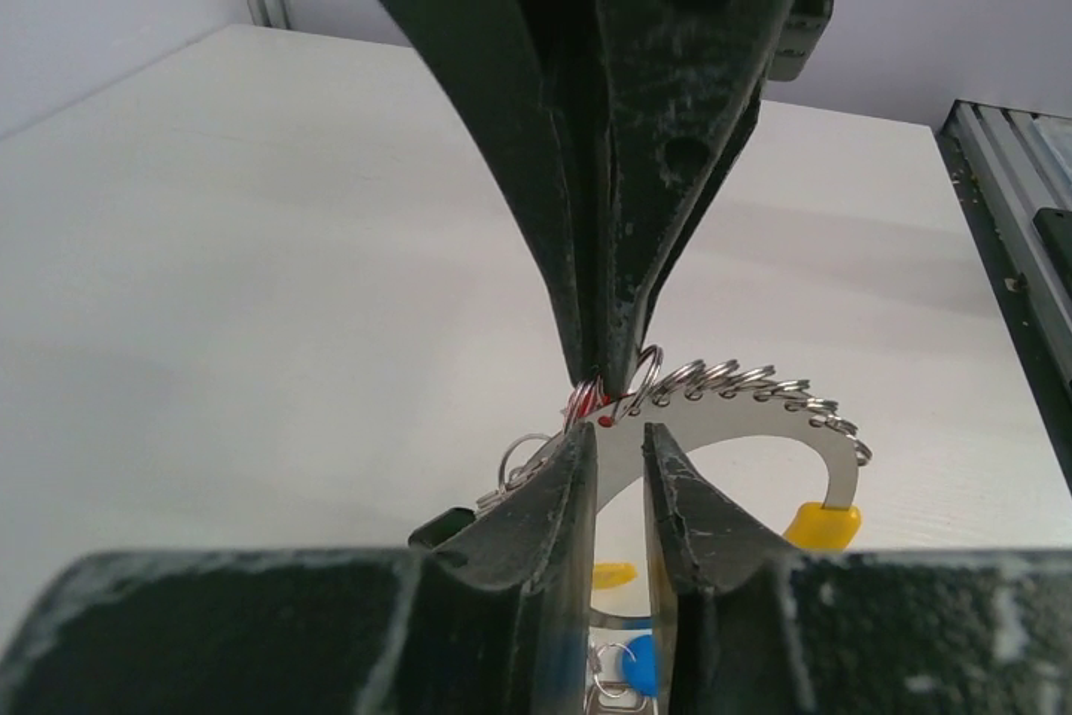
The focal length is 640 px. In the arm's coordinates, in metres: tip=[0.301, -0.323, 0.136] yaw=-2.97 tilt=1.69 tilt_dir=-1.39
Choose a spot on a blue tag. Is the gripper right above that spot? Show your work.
Blue tag: at (637, 666)
Where the gripper would land: (618, 437)
Gap right in the picture ≈ 0.014 m
Gap up in the picture ≈ -0.001 m
Picture right, in the arm's axes = (cos(yaw), sin(yaw)) = (cos(-2.97), sin(-2.97)) = (-0.985, -0.171)
Picture up, in the arm's axes = (-sin(yaw), cos(yaw)) = (0.171, -0.985)
Move = gap right * picture right + gap up * picture up = 0.014 * (-0.985, -0.171) + (-0.001) * (0.171, -0.985) = (-0.014, -0.001) m
Target = tip + move = (0.301, -0.323) + (-0.014, -0.001) = (0.287, -0.324) m
Length of the move = sqrt((-0.014)^2 + (-0.001)^2) = 0.014 m
Lined up (within 0.02 m)? 0.014 < 0.02, so yes
